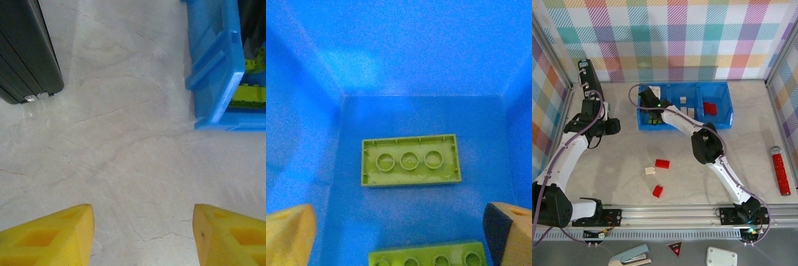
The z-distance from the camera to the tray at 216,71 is 8.4 inches.
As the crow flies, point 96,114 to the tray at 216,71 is 5.7 inches.
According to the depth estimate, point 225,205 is 10.7 inches from the camera.
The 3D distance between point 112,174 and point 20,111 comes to 5.1 inches.
